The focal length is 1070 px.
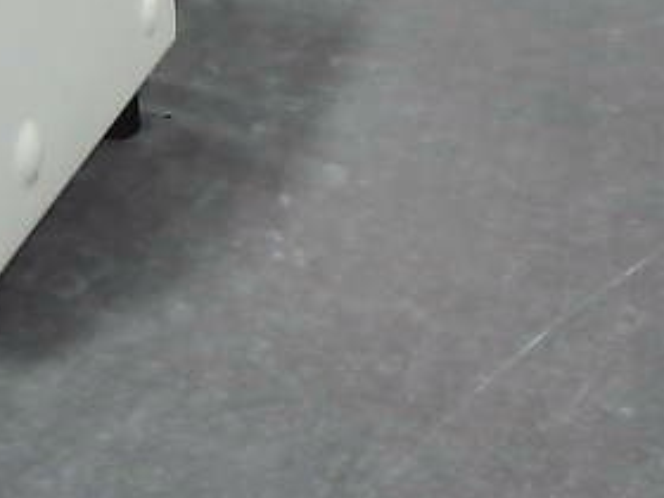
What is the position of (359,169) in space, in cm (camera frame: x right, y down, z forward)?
(1.1, -3.3, 44.8)

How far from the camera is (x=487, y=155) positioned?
46.5 centimetres

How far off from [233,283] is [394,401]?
0.081 meters

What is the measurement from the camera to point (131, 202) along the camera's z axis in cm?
41.5

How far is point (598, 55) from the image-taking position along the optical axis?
0.570 meters

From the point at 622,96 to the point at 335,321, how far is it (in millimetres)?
244

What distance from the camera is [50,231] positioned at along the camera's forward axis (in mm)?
396

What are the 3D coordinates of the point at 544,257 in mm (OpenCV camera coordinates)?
(80, 3, 396)

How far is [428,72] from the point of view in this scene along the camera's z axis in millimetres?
539

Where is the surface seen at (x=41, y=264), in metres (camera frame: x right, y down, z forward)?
(-0.098, 0.006, 0.377)

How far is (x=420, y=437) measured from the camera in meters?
0.309

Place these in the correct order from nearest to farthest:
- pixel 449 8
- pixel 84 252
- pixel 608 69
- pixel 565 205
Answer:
pixel 84 252 < pixel 565 205 < pixel 608 69 < pixel 449 8

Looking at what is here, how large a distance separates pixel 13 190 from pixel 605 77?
33.2cm

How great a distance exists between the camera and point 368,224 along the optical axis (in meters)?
0.411

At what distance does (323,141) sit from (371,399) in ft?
0.568

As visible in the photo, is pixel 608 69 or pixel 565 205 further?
pixel 608 69

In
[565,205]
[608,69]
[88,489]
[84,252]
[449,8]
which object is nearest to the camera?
[88,489]

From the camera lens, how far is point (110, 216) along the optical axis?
406mm

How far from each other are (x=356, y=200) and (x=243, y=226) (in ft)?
0.159

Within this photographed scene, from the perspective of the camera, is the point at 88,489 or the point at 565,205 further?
the point at 565,205

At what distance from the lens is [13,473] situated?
0.293 m

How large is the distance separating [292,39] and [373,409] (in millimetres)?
294

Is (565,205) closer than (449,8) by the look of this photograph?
Yes
